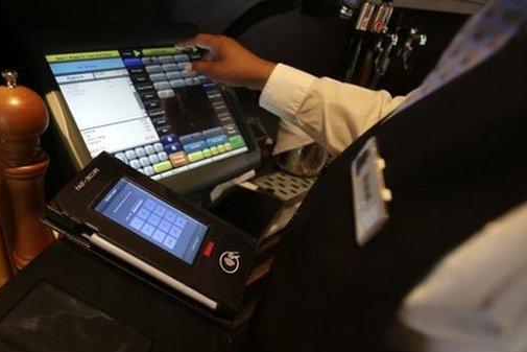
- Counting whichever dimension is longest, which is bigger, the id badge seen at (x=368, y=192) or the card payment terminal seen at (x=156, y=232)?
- That's the card payment terminal.
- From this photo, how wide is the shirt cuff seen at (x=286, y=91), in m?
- Somewhere near 0.066 meters.
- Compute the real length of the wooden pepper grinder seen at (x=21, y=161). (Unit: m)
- It's about 0.177 meters long.
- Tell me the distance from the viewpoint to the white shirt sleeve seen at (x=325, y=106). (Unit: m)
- 0.705 meters from the camera.
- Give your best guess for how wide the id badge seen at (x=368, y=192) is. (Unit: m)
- 0.028 meters or so.
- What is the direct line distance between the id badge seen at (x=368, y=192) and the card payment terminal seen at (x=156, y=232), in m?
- It's about 0.207 meters.
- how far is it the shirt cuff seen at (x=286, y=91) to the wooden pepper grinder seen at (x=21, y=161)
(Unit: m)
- Straight line: 0.437 meters.
